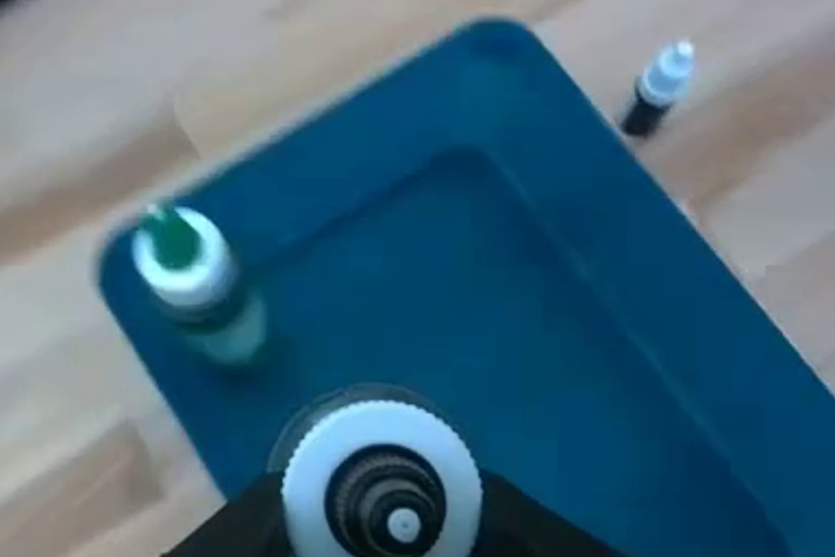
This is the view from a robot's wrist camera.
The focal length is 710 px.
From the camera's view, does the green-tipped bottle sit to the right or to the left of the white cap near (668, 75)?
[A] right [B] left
[B] left
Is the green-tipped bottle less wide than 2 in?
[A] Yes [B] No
[A] Yes
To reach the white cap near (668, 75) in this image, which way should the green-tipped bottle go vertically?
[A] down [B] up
[B] up
